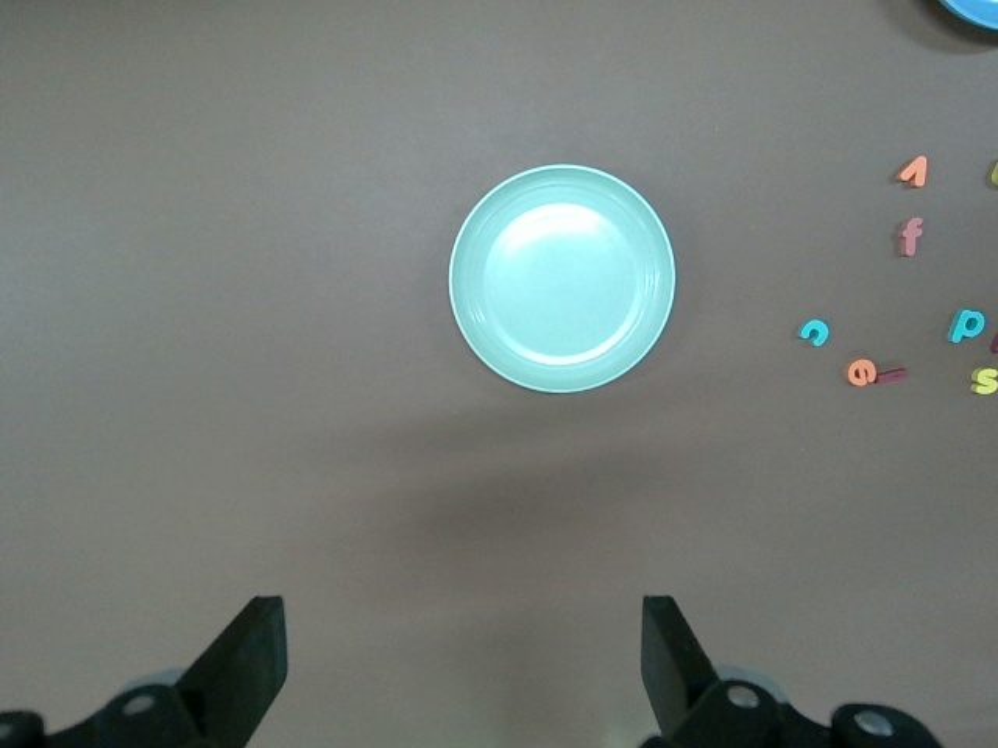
The physical width of the green plate comes out to 19.9cm.
